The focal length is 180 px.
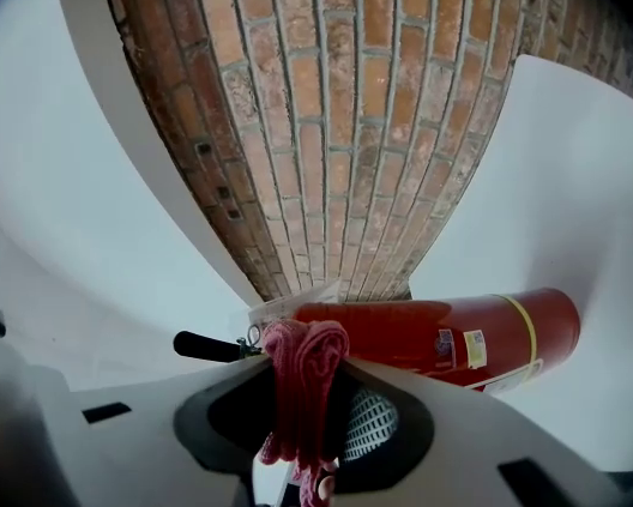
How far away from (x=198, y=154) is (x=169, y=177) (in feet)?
0.293

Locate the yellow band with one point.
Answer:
(532, 333)

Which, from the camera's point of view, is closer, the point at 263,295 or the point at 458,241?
the point at 458,241

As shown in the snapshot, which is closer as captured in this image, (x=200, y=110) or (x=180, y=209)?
(x=200, y=110)

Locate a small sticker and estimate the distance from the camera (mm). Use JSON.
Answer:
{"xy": [446, 344], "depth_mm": 124}

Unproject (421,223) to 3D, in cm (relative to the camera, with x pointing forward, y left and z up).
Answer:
(50.3, -31.2, 9.2)

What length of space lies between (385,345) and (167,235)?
46.6 cm

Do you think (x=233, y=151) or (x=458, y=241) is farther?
(x=458, y=241)

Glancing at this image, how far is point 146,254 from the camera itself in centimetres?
39.2

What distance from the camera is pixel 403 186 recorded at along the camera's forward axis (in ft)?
1.355

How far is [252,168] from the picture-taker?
385mm

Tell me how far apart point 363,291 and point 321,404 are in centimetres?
83.7

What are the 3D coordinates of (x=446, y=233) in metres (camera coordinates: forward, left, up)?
(0.490, -0.394, 0.067)

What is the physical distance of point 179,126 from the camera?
0.284m

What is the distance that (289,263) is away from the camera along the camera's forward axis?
27.27 inches

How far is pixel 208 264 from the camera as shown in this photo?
44.2cm

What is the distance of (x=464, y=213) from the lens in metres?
0.406

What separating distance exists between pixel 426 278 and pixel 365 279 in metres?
0.257

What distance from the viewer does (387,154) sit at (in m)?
0.353
